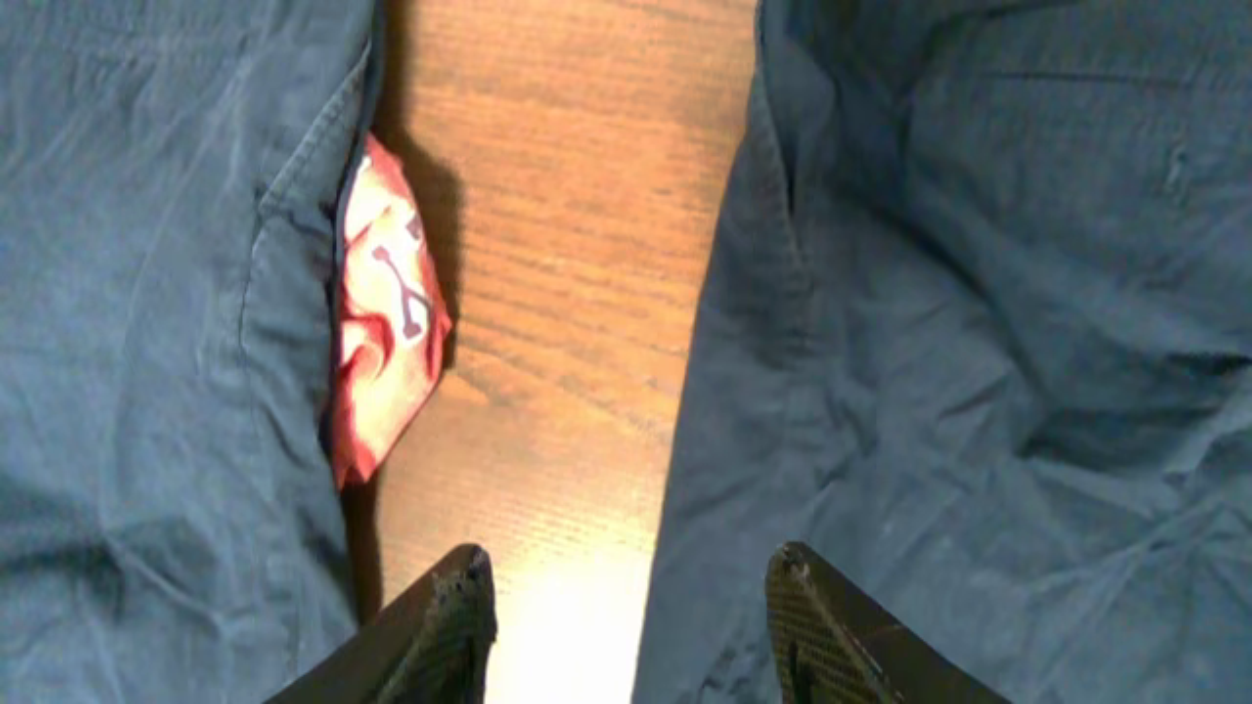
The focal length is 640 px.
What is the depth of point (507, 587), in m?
0.28
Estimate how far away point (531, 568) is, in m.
0.28
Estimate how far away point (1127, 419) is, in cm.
24.9
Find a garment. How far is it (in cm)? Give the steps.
Location: (394, 319)
Edges: (388, 451), (402, 168)
Span in pixels = √((402 − 388)² + (451 − 168)²) = 283 px
Actual span ≈ 12.6 cm
Distance = focal length × actual span ÷ span in pixels = 640 × 12.6 ÷ 283 = 28.5 cm
